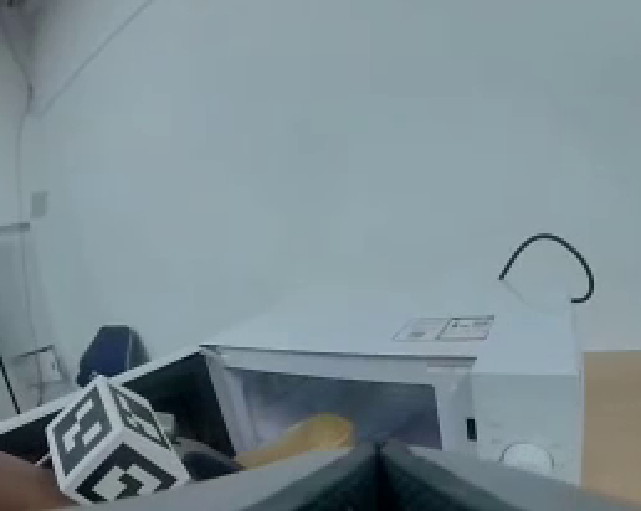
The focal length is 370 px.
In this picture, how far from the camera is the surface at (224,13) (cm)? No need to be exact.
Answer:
104 centimeters
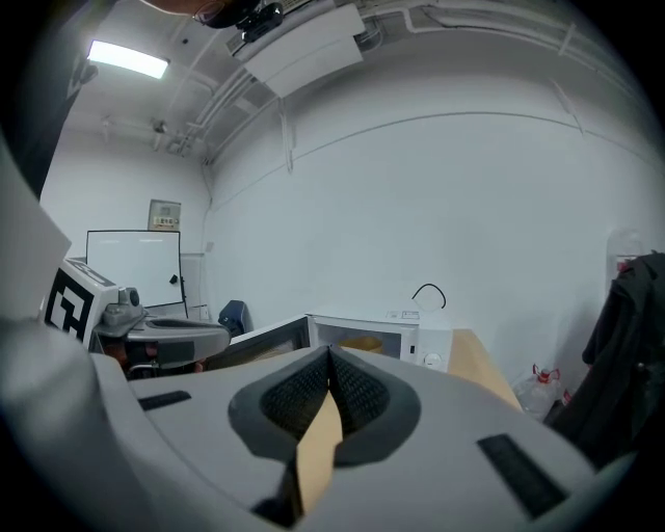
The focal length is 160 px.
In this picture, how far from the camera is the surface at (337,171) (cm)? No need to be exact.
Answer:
100 centimeters
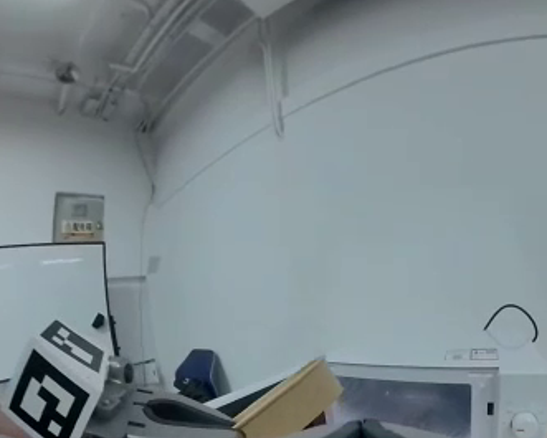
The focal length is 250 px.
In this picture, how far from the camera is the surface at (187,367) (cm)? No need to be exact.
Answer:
154 centimeters
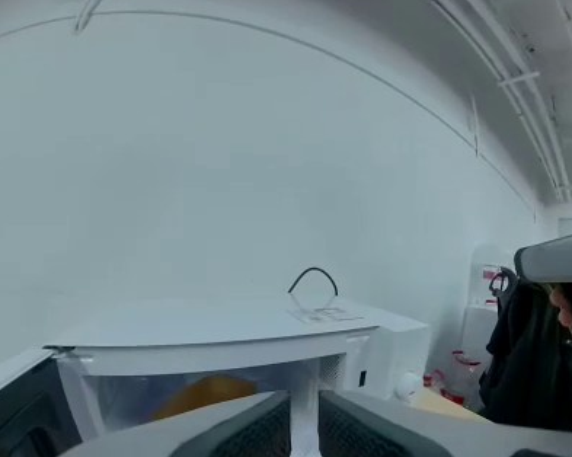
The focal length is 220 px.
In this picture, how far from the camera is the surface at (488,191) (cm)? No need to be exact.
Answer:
152 centimeters
